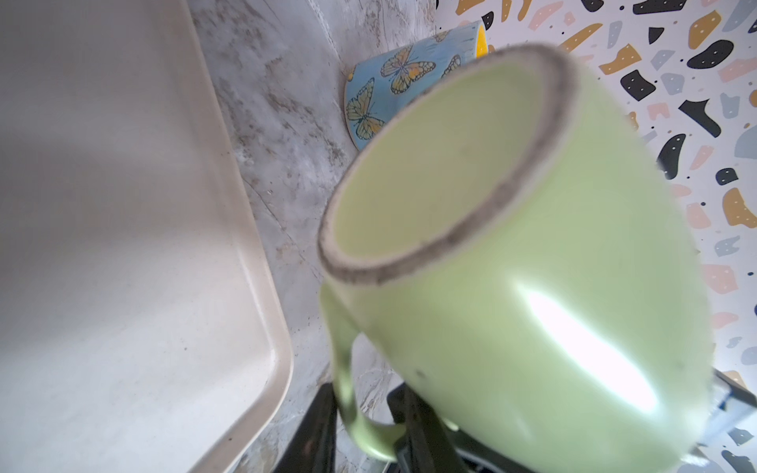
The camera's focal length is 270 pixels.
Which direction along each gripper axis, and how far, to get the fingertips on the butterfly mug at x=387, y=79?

1.1 cm right; 10.3 cm up; 17.9 cm forward

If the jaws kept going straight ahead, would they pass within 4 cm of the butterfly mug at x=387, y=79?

no

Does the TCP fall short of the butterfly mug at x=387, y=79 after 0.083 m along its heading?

yes

